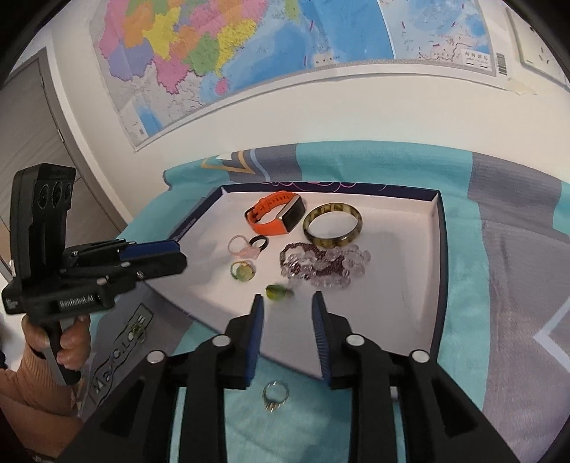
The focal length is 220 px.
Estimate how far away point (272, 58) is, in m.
0.22
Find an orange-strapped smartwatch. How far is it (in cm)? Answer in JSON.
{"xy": [289, 216], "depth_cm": 22.9}
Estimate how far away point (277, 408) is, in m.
0.12
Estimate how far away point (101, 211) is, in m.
1.00
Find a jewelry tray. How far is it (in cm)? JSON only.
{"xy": [396, 304], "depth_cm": 14.5}
